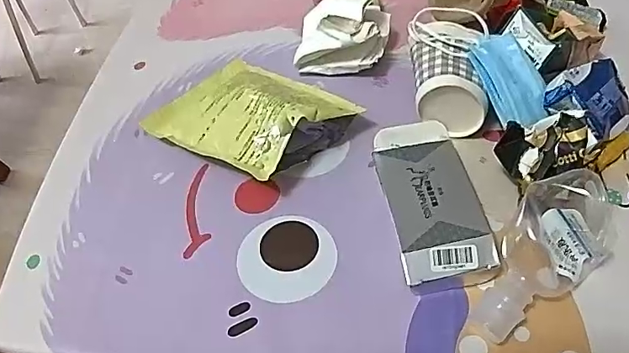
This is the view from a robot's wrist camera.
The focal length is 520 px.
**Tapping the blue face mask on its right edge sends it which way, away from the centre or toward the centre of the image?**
toward the centre

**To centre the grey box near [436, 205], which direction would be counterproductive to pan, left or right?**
left

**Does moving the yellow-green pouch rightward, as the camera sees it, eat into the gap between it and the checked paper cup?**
yes

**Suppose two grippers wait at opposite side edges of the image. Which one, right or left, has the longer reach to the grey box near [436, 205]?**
left

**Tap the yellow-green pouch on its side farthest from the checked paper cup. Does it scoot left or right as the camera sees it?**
right

